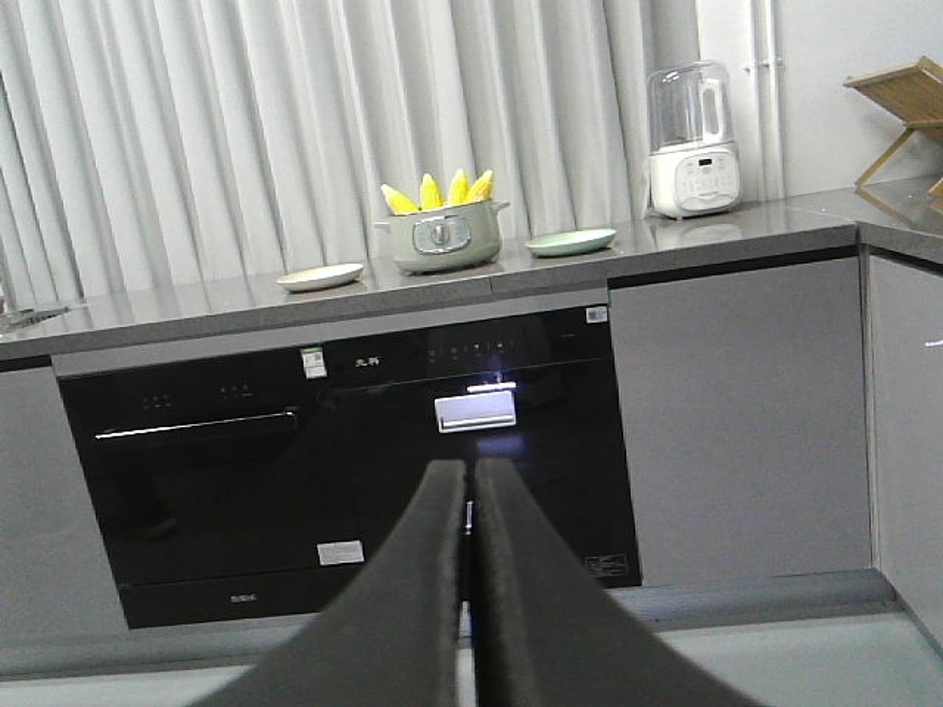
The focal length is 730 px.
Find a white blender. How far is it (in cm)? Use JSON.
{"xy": [694, 143], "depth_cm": 180.8}
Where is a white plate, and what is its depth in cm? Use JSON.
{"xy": [318, 274], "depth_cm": 167.9}
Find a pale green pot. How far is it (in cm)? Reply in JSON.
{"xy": [436, 240], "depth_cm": 151.9}
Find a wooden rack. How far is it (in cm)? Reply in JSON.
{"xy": [902, 102], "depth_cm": 174.2}
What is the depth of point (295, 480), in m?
1.590
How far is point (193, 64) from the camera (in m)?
2.049
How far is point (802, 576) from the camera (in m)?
1.560
